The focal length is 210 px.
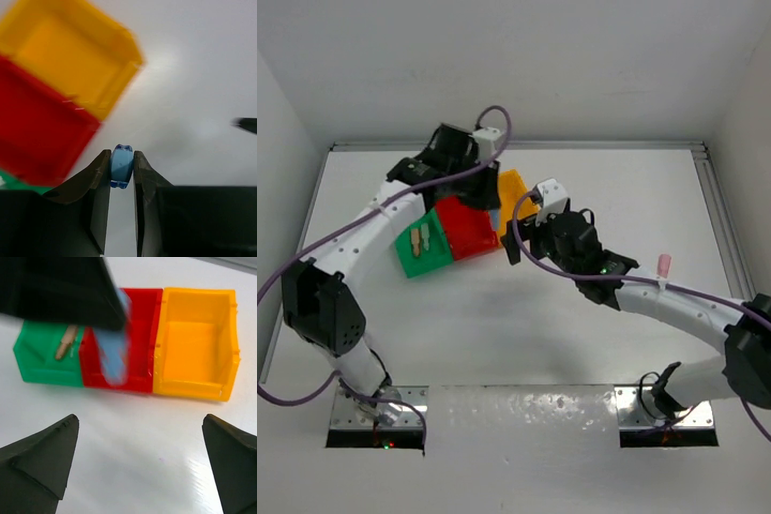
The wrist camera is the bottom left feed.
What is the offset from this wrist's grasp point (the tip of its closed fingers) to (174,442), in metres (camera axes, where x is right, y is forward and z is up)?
(0.064, 0.179, -0.065)

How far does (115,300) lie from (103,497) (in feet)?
0.945

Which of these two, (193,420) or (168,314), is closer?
(193,420)

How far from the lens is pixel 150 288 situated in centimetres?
36.7

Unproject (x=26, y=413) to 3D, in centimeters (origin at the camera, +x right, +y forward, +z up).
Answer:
(-18.5, 39.4, -5.1)

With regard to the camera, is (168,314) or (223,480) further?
(168,314)

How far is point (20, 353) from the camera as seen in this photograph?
1.219ft

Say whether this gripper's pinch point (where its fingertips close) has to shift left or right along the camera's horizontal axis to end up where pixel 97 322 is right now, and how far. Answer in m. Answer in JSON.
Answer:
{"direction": "left", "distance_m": 0.028}

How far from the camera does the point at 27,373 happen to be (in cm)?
38.5

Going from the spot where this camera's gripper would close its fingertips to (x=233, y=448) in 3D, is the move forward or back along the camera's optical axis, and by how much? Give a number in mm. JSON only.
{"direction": "back", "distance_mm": 51}

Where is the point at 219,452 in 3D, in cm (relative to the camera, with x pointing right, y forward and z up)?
(5.1, 11.4, -3.8)

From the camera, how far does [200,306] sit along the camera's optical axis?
37.3 cm

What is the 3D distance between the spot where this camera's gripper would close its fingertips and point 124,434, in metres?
0.207

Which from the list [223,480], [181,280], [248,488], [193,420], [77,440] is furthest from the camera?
[181,280]

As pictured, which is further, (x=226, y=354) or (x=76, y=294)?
(x=226, y=354)

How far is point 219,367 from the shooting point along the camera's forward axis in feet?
1.152

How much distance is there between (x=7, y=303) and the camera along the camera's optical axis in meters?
0.100

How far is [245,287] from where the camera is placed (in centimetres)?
42.6

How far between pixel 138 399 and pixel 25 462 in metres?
0.290

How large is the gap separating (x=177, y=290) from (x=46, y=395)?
0.301 metres

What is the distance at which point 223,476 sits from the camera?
0.108 meters

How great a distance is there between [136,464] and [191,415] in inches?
4.59

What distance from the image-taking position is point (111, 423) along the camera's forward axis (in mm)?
359

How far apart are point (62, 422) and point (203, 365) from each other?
0.309 m

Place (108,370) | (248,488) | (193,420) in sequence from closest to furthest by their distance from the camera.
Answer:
(248,488) < (108,370) < (193,420)

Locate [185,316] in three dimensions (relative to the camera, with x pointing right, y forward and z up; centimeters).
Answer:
(11.1, 40.5, 13.6)

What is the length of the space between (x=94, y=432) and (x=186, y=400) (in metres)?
0.163
